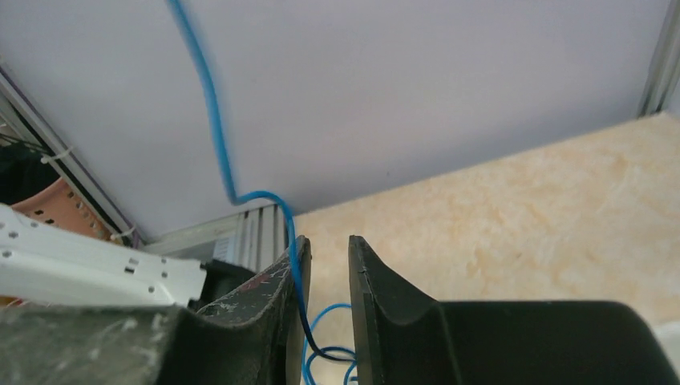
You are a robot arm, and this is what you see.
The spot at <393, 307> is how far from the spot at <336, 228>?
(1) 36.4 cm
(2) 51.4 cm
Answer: 2
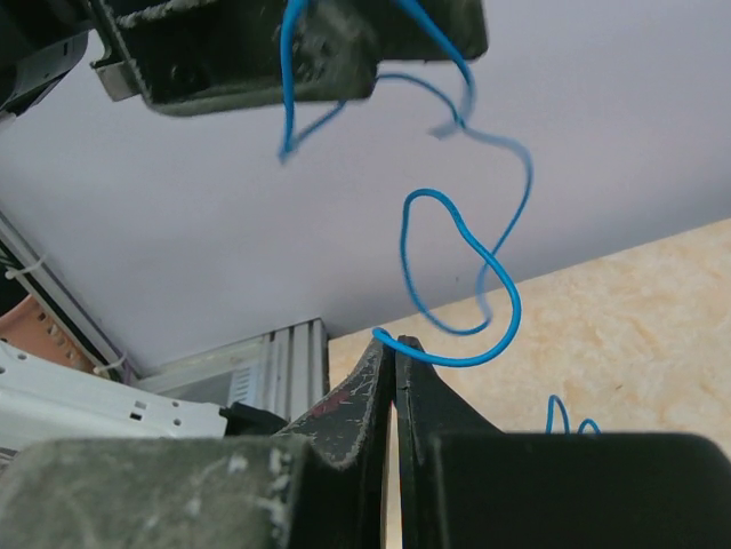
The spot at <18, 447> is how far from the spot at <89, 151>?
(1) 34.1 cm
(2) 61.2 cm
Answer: 1
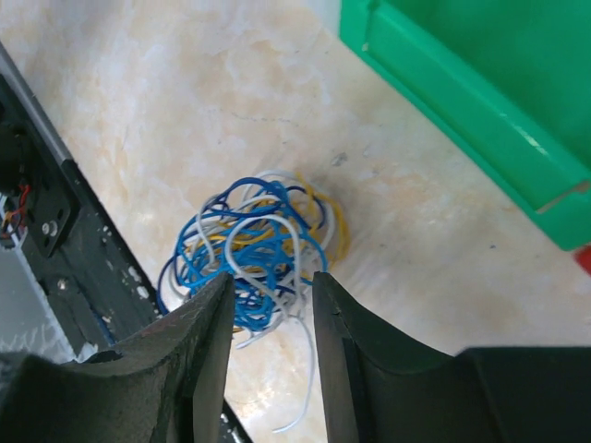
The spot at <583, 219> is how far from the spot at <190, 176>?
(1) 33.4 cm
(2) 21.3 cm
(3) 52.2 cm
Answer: 2
